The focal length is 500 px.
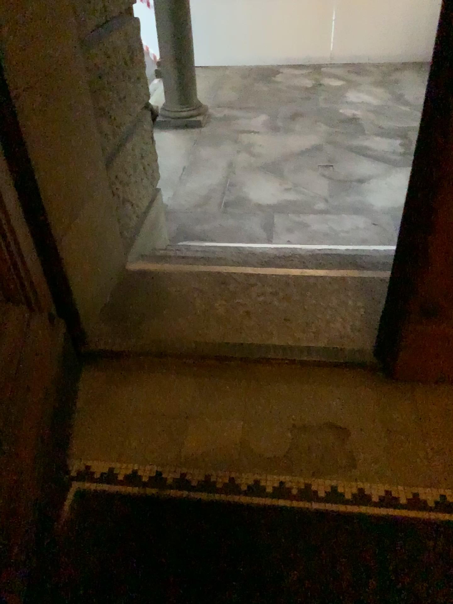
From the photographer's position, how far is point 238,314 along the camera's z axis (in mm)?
2188

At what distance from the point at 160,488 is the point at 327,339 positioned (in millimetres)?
876

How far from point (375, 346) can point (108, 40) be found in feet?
6.02

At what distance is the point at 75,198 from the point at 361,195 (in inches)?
131

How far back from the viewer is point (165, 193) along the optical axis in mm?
4867

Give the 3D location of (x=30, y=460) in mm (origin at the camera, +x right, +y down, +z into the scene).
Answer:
(-492, 416, 1263)

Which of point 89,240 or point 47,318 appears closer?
point 47,318

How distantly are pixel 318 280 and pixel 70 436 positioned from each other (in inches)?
51.2

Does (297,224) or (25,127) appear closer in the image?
(25,127)

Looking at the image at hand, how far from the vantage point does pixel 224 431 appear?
173 cm

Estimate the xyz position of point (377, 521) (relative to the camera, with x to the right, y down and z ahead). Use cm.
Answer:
(44, 66, 145)

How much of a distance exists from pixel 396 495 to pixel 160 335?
1.07 meters

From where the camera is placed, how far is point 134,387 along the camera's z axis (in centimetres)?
191

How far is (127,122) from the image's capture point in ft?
8.52

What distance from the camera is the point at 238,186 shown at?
4957 millimetres

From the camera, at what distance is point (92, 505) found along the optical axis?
5.02 ft

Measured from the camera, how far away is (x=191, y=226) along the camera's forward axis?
4.33 m

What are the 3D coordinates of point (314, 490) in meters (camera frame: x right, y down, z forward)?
(0.27, 0.60, 1.54)

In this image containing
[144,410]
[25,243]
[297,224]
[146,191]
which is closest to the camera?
[25,243]

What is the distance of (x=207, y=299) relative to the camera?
7.50 ft

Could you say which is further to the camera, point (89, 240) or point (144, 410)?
point (89, 240)

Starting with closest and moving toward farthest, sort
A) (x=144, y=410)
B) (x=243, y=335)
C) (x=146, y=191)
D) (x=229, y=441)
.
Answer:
(x=229, y=441) → (x=144, y=410) → (x=243, y=335) → (x=146, y=191)

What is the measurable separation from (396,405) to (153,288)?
1.21 meters
